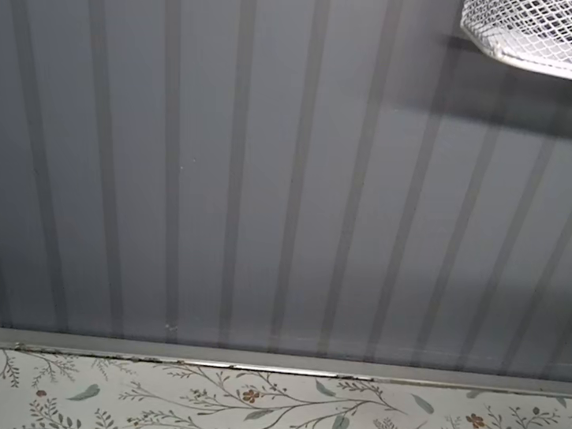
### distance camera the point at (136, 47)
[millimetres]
456 millimetres.

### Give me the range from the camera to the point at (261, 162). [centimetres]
49.8 centimetres.

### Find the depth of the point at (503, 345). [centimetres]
59.3 centimetres.

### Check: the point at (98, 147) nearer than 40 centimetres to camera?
Nope.

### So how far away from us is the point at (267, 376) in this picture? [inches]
21.6 inches.

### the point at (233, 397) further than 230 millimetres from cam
Yep.

